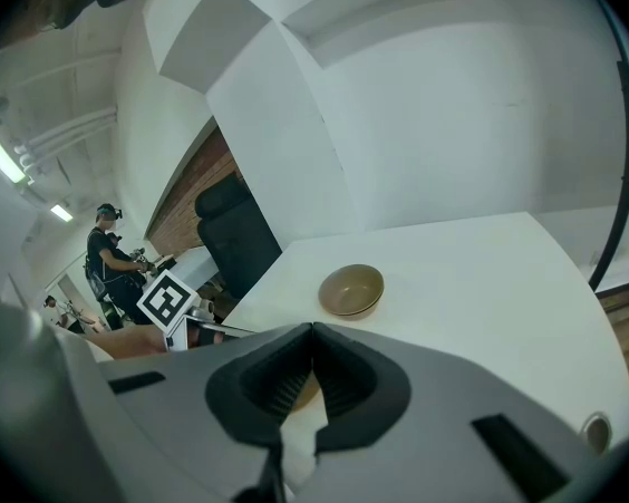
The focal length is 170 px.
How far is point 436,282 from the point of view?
277mm

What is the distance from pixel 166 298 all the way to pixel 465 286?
0.461m

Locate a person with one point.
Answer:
[108, 250]

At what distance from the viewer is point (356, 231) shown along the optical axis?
1.785 ft

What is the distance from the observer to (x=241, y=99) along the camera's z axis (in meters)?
0.413

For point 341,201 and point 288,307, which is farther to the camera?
point 341,201

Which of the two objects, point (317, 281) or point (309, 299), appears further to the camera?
point (317, 281)

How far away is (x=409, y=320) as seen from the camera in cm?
24.6

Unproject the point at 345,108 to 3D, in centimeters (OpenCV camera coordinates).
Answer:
(10.8, -49.2, 46.6)

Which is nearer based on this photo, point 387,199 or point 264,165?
point 264,165

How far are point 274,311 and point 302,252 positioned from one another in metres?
0.240

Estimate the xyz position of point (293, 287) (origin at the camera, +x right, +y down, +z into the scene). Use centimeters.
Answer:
(-5.5, 9.5, 44.1)

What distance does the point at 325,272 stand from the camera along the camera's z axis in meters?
0.442

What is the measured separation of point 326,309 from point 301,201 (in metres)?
0.399

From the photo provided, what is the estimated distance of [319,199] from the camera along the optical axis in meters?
0.532

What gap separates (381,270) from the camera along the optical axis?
1.203 ft

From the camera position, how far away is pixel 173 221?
1724mm

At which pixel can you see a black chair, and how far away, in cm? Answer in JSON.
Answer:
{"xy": [236, 233], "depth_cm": 88.0}

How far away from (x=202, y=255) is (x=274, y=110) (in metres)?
1.242
